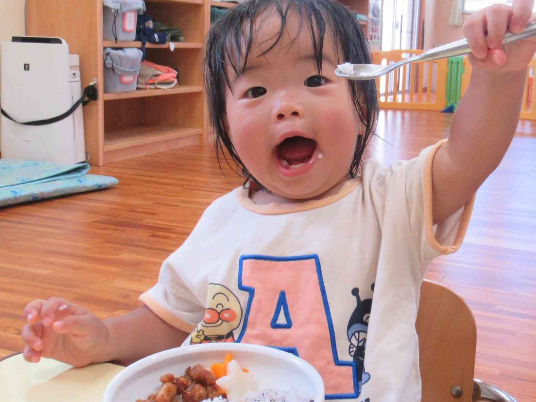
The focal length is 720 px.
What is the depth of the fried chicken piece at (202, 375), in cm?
48.6
